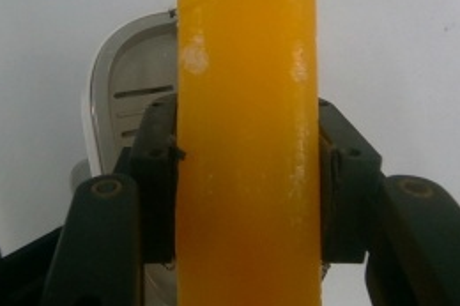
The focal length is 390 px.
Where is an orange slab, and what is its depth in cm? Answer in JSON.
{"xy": [246, 124], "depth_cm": 8.2}
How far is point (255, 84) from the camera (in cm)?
8.3
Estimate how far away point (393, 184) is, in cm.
7.1
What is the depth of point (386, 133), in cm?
20.8
